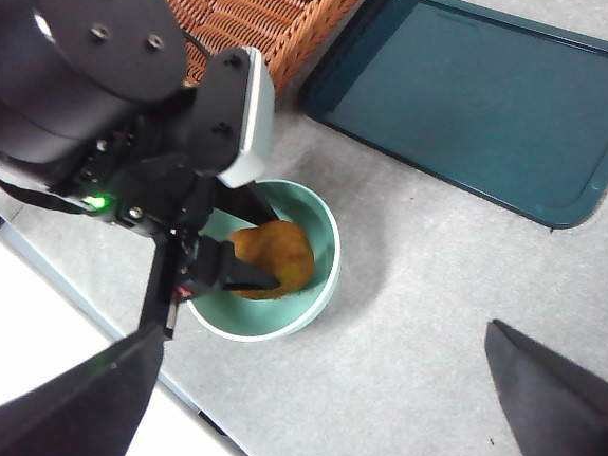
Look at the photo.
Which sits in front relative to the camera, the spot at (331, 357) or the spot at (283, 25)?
That would be the spot at (331, 357).

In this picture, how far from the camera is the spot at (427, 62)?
Looks like 42 cm.

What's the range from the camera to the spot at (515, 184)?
About 35 cm.

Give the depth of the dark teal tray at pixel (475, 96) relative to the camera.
Roughly 39 cm from the viewpoint.

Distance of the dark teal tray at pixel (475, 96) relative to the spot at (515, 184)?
~9 cm

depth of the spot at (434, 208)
Roughly 37 cm from the viewpoint.

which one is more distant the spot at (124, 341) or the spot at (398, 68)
The spot at (398, 68).

